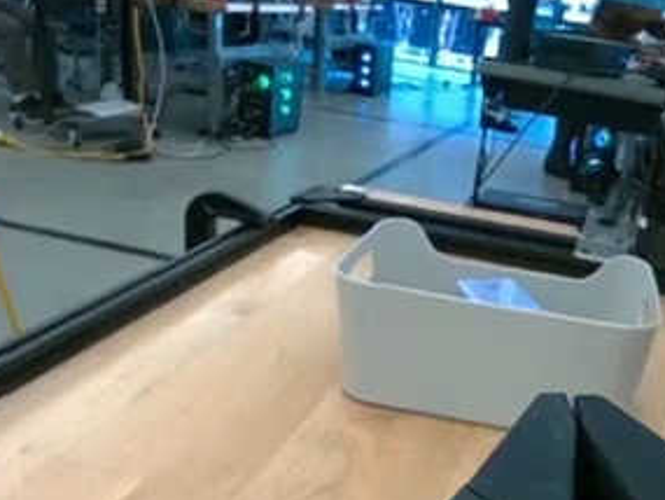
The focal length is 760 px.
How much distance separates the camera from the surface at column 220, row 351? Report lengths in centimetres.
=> Looks like 52.6 cm.
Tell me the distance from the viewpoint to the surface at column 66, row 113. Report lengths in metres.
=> Estimated at 4.346 m.
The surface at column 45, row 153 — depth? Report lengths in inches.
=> Depth: 165.7 in.
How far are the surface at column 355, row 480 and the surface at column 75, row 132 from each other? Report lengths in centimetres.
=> Roughly 411.0 cm.
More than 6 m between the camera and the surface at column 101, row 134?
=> no
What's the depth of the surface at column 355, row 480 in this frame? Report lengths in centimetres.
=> 39.8 cm.
